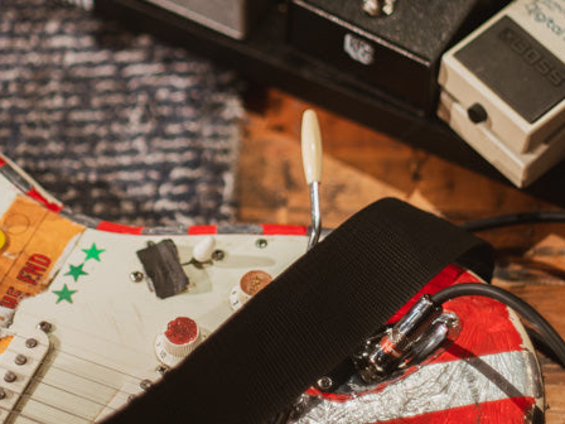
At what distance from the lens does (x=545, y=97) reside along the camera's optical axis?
104cm

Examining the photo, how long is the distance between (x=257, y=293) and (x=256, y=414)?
0.10 meters

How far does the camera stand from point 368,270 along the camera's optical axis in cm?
95

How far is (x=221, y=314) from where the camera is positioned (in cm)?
98

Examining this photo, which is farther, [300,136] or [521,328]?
[300,136]

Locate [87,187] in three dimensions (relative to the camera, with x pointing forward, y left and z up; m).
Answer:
(1.18, 0.20, 0.03)

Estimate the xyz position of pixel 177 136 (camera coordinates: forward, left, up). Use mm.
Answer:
(1216, 112, 80)

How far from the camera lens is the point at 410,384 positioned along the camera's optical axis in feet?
3.10

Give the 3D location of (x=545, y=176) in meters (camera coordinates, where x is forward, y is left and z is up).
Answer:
(1.13, -0.25, 0.04)

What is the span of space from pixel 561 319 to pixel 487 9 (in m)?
0.31

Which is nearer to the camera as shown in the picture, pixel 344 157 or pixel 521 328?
pixel 521 328

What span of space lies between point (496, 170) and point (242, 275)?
0.29 m

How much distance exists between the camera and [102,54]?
1.26 m

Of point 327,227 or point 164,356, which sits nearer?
point 164,356

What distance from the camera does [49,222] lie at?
1035 mm

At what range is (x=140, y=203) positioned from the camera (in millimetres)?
1180

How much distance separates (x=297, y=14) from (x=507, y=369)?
0.40m

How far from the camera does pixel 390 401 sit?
3.08ft

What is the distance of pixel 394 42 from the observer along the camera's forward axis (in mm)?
1084

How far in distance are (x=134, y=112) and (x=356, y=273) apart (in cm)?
39

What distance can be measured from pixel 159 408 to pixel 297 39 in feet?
1.46
